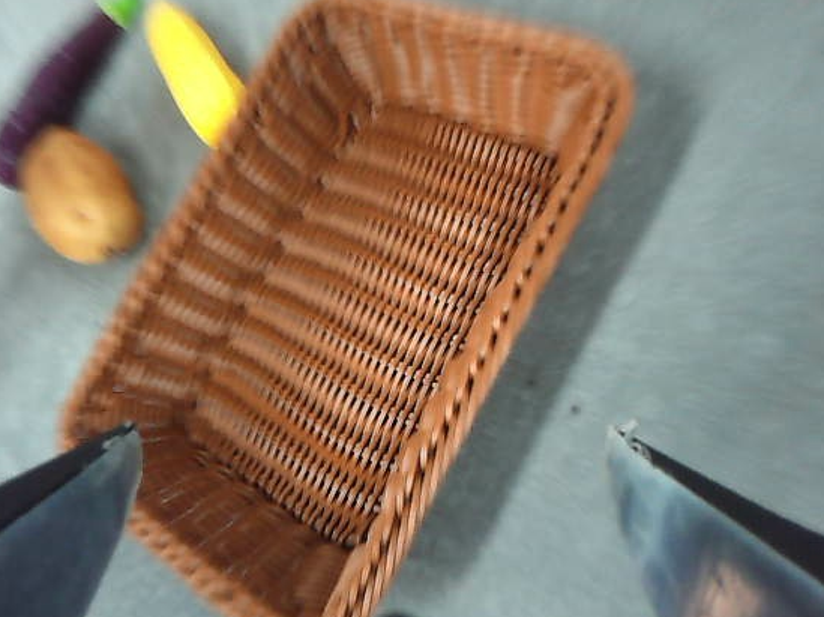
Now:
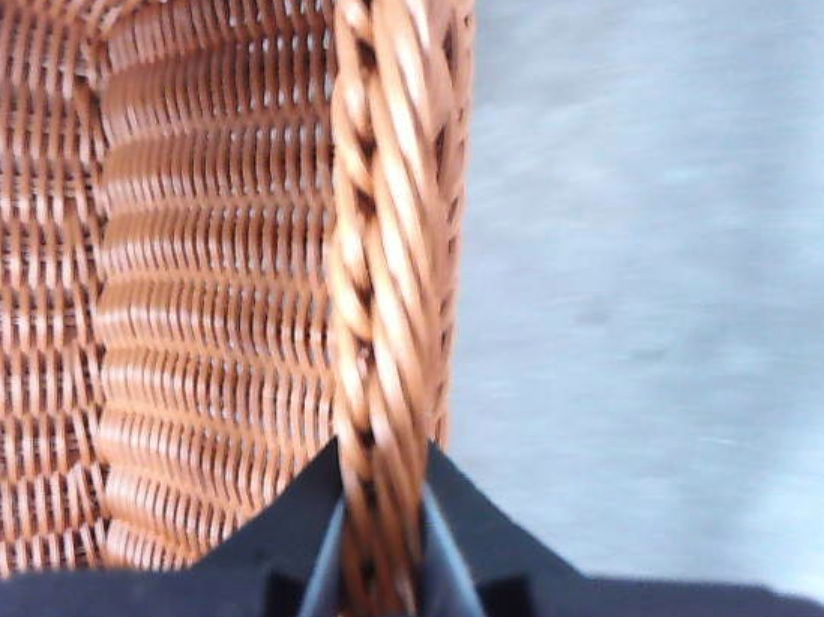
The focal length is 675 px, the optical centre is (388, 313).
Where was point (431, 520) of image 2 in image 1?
moved
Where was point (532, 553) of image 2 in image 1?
on the gripper
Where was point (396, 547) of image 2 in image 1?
moved
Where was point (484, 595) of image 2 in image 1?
on the gripper
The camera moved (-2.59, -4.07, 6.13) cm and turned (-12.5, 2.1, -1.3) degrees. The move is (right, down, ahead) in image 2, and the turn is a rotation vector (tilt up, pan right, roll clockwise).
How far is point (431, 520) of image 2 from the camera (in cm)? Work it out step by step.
In image 1: it moved, so can't triangulate
Depth ≈ 9.5 cm
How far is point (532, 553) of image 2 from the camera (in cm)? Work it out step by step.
In image 1: it moves with the camera, so can't triangulate
Depth ≈ 8.7 cm
